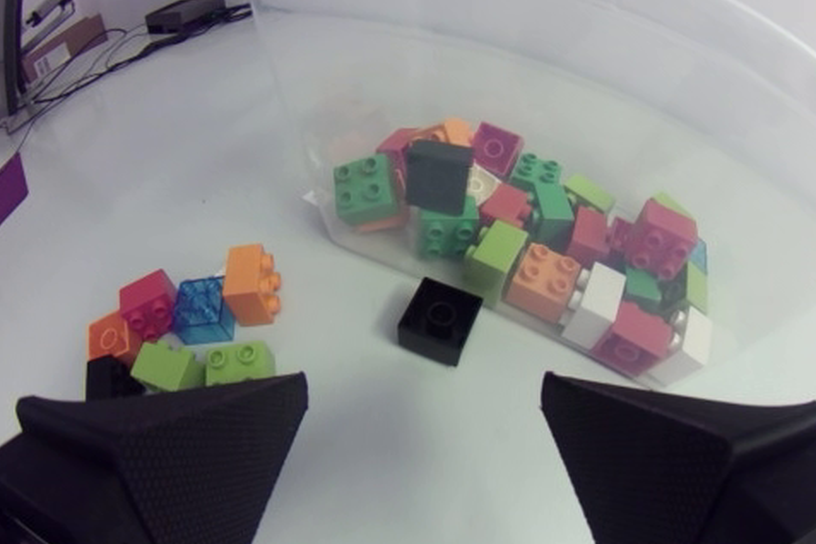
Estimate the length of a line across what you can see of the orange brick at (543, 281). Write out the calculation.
Real span ≈ 2.8 cm
Opposite edges: (517, 269), (571, 295)
Apparent span = sqrt((571 - 517)^2 + (295 - 269)^2) = 60 px
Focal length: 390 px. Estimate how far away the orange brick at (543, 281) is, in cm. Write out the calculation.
Depth = focal length * real span / apparent span = 390 * 2.8 / 60 = 18.2 cm
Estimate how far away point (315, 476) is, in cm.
15.4
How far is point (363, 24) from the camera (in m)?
0.111
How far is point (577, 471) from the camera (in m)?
0.081
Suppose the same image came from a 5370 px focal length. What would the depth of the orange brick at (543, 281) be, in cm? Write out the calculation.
Depth = focal length * real span / apparent span = 5370 * 2.8 / 60 = 250.6 cm
